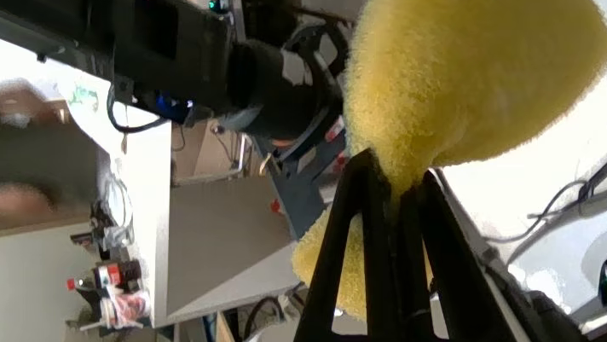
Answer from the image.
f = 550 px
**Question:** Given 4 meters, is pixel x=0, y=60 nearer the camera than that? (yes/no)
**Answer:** yes

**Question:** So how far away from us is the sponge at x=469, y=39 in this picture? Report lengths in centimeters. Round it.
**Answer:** 11 centimeters

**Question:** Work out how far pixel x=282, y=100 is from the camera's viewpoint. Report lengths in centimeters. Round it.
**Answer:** 49 centimeters

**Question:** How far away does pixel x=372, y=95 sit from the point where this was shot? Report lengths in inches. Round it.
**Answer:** 5 inches

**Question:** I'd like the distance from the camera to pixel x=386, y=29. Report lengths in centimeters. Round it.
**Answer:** 11 centimeters

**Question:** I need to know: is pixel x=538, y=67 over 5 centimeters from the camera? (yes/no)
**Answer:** yes

